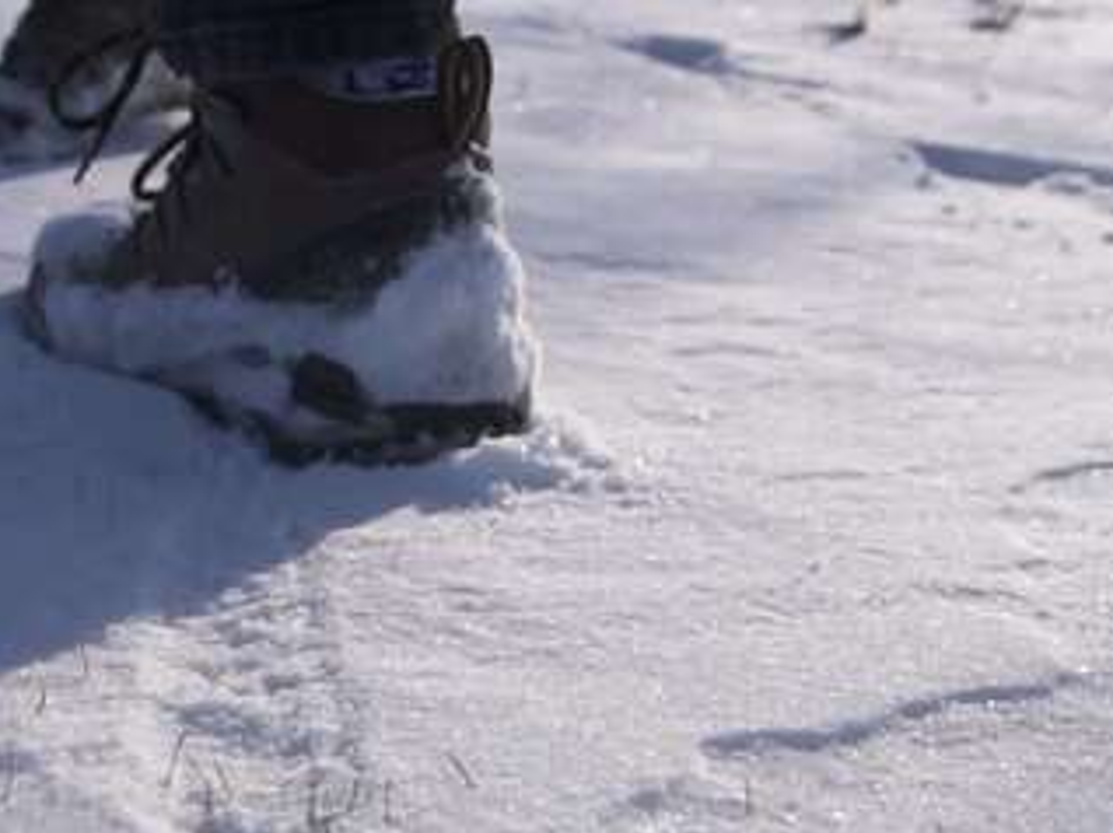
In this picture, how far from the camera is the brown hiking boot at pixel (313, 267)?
Around 178 centimeters.

